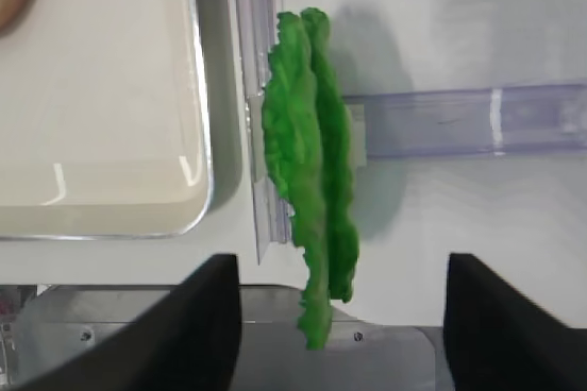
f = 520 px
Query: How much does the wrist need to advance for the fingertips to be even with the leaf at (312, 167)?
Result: 30 mm
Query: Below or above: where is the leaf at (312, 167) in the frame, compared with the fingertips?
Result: above
